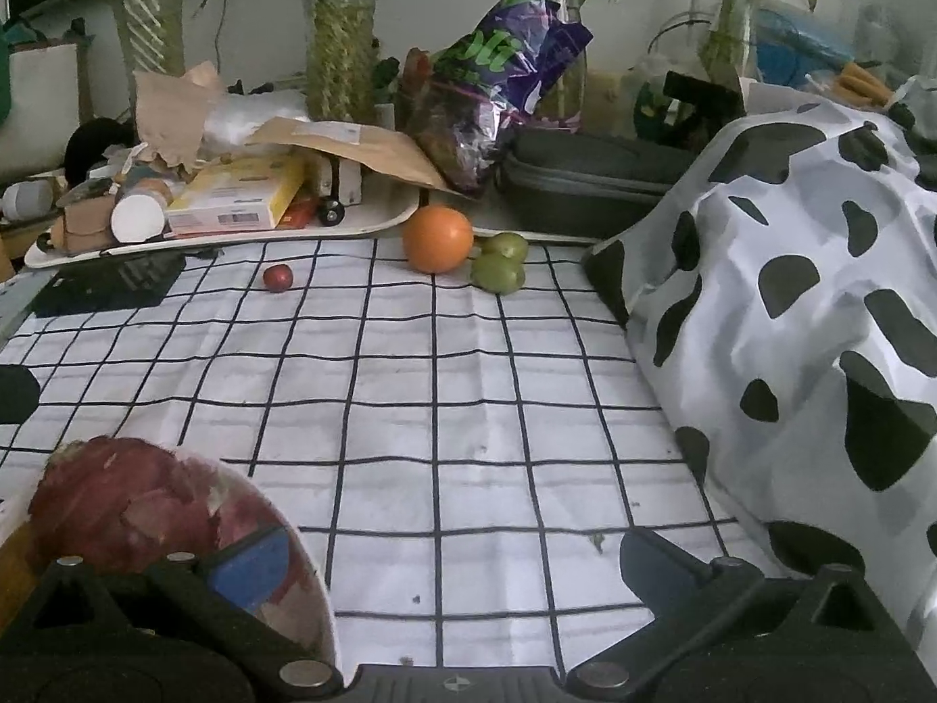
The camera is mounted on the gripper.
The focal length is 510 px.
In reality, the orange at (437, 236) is 51 millimeters wide.
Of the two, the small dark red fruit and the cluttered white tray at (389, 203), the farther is the cluttered white tray.
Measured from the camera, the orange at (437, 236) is 343 millimeters away.
